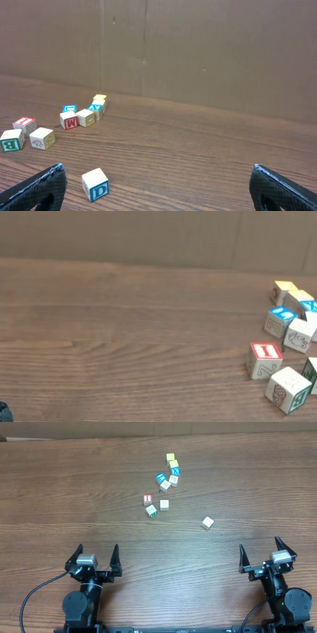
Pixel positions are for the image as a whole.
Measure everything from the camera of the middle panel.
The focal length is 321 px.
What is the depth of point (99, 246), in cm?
60.0
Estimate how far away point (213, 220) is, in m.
0.58
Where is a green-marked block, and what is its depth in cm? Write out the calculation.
Pixel: (288, 390)
Edge pixels: (271, 378), (305, 402)
Apparent size = sqrt((305 - 271)^2 + (402 - 378)^2) = 42 px
Physical size ≈ 4.3 cm
Depth = focal length * physical size / apparent size = 321 * 4.3 / 42 = 32.9 cm
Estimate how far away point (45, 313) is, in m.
0.44
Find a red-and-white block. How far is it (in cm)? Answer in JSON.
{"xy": [265, 360], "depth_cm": 34.8}
